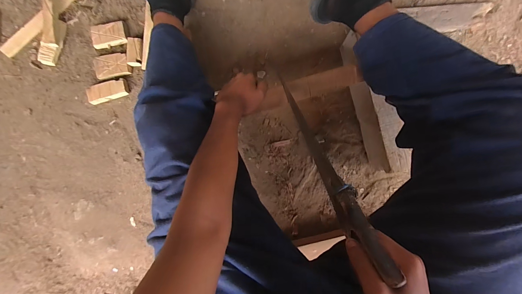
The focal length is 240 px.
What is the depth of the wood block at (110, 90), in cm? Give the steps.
Opposite edges: (86, 96), (126, 84)
True size ≈ 11.2 cm
Size in pixels = √((126 - 86)² + (96 - 84)²) = 42 px
Depth = focal length × true size / size in pixels = 240 × 11.2 / 42 = 64.0 cm
